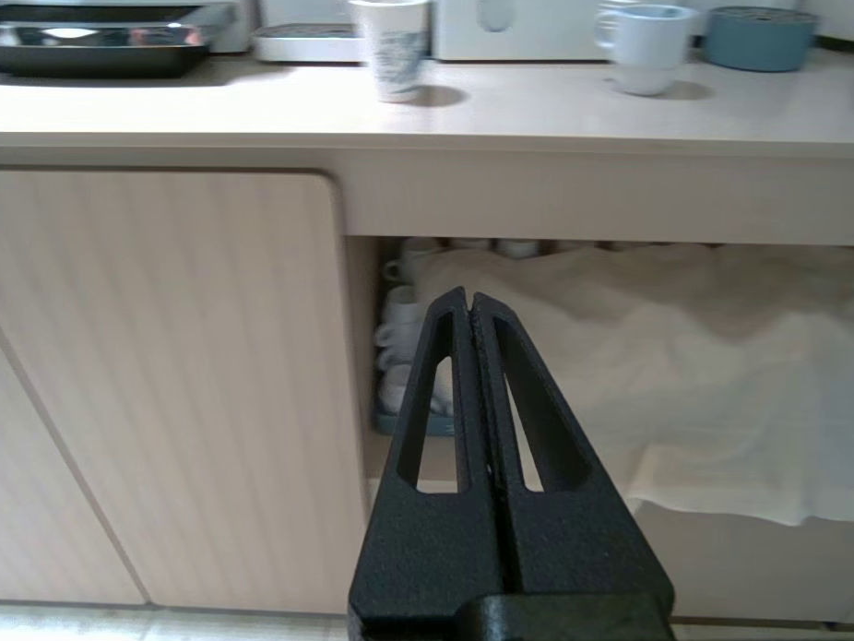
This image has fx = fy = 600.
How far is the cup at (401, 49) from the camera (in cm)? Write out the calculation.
Physical size ≈ 6.1 cm
Opposite edges: (361, 49), (425, 49)
Size in the image = 425 - 361 = 64 px
Distance = focal length * physical size / size in the image = 600 * 6.1 / 64 = 57.2 cm
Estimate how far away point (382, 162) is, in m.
0.55
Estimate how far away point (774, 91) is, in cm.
63.9
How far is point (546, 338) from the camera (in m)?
0.82
